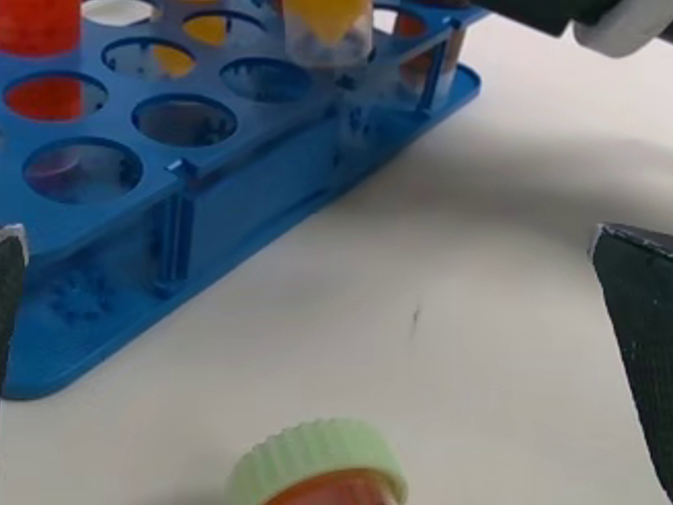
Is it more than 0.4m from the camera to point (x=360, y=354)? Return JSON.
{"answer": false}
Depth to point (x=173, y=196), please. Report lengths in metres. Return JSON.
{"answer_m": 0.193}
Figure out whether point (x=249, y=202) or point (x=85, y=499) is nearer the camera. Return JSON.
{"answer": "point (x=85, y=499)"}
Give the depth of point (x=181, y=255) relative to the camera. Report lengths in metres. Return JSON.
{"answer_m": 0.206}
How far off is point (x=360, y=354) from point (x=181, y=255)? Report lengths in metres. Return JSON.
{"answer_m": 0.052}
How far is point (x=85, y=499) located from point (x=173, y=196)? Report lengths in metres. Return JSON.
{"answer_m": 0.071}
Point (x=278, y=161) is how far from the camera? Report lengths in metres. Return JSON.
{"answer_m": 0.229}
